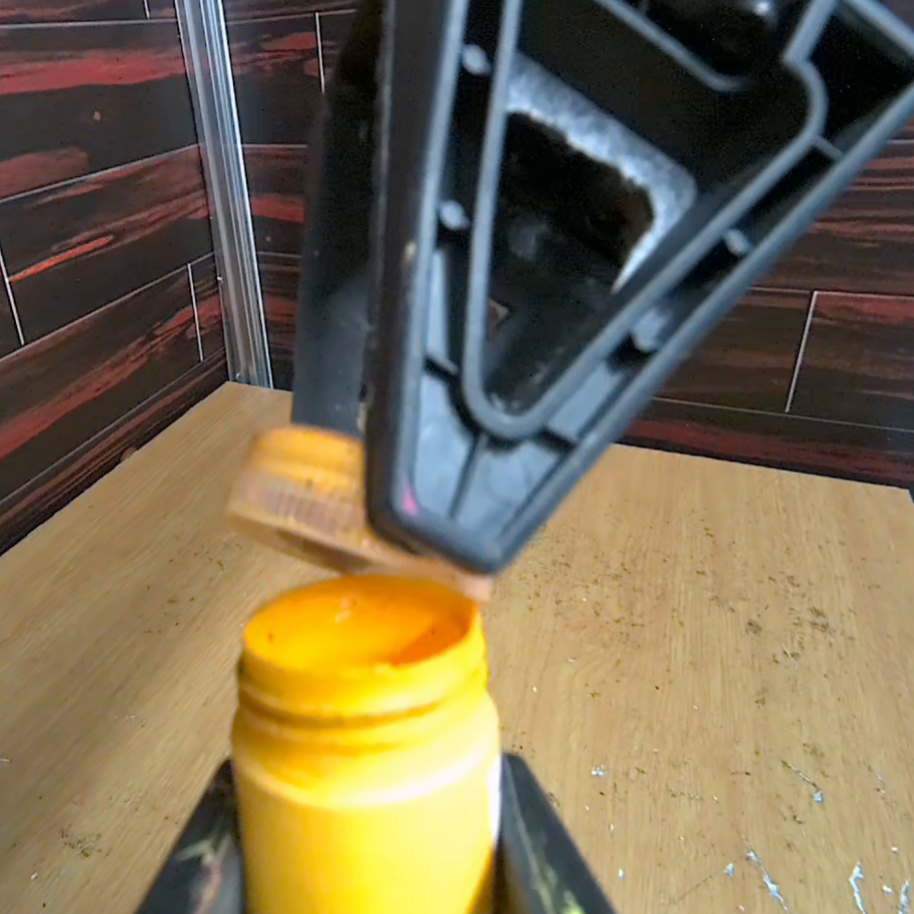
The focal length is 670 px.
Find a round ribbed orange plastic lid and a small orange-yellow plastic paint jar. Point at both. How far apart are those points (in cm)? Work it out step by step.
Round ribbed orange plastic lid: pixel (299, 495), depth ≈ 7.7 cm
Small orange-yellow plastic paint jar: pixel (361, 795), depth ≈ 6.8 cm
Difference across the image ≈ 2.8 cm
Depth difference = 7.7 − 6.8 = 0.9 cm
Straight-line distance = √(difference across the image² + depth difference²) = √(2.8² + 0.9²) = 2.9 cm
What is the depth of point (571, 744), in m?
0.387
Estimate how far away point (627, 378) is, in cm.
7.8
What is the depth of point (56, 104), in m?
0.554
